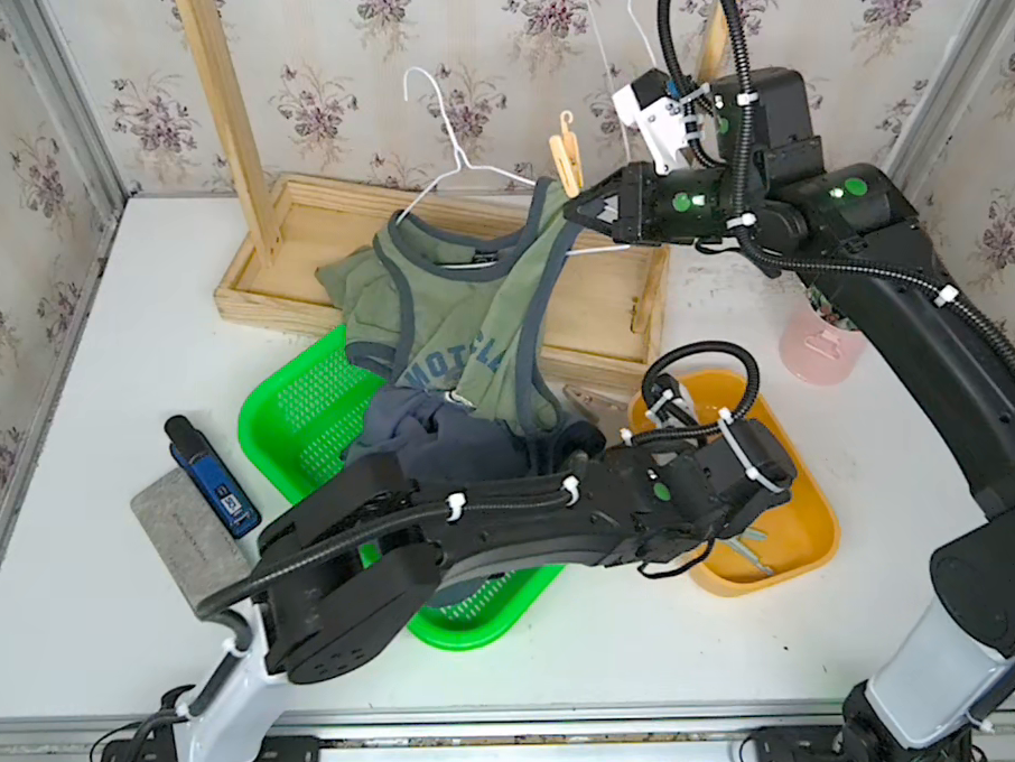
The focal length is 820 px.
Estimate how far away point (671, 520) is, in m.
0.604
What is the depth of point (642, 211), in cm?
65.8
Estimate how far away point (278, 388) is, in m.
0.913
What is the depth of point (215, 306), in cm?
106.4
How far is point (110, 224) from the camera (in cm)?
126.1
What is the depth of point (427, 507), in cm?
50.7
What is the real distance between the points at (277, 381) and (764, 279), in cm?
67.1
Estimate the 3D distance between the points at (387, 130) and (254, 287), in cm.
29.6
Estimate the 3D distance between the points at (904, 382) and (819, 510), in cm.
38.4
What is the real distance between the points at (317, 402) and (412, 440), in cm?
18.6
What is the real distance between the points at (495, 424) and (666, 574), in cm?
23.3
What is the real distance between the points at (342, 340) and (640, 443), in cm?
40.5
